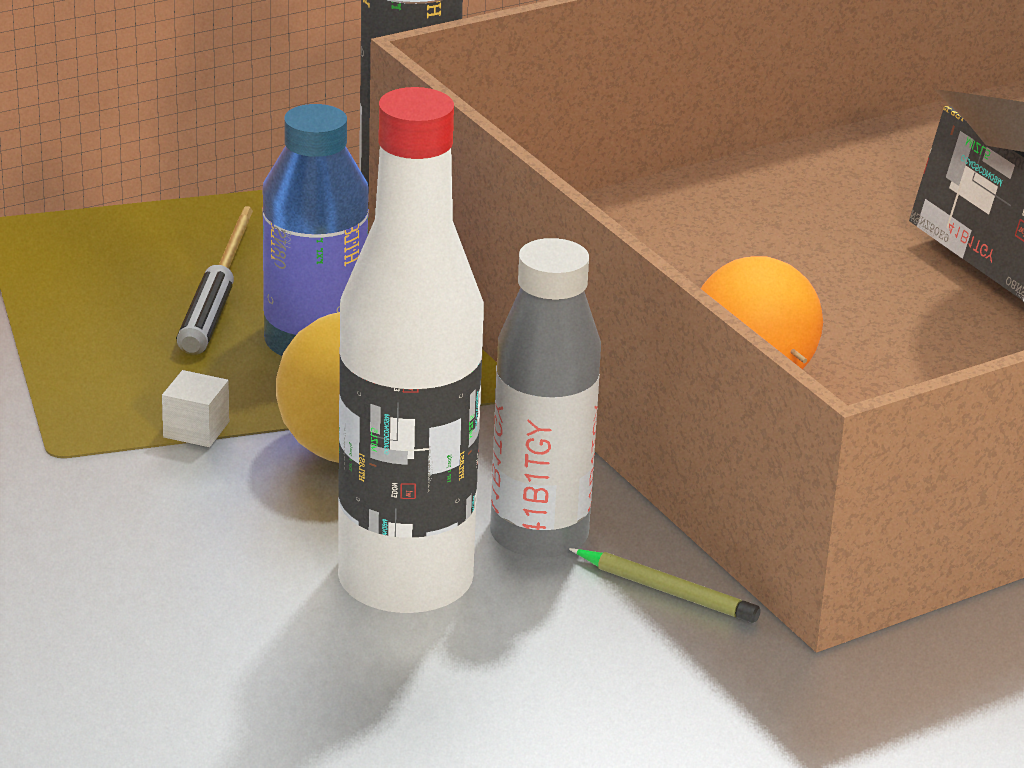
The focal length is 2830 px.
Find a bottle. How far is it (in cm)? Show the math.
Location: (410, 376)
Opposite edges: (340, 348), (481, 351)
Size in pixels = √((481 − 340)² + (351 − 348)²) = 141 px
Physical size ≈ 5.9 cm
Distance = focal length × physical size ÷ size in pixels = 2830 × 5.9 ÷ 141 = 118.4 cm
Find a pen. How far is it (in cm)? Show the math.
Location: (672, 585)
Opposite edges: (570, 549), (759, 615)
Size in pixels = √((759 − 570)² + (615 − 549)²) = 200 px
Physical size ≈ 9.3 cm
Distance = focal length × physical size ÷ size in pixels = 2830 × 9.3 ÷ 200 = 131.6 cm
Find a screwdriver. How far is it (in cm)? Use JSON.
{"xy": [211, 295], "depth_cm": 141.9}
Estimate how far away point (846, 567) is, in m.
1.199
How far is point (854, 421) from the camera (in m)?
1.157
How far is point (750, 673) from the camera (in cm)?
120.4
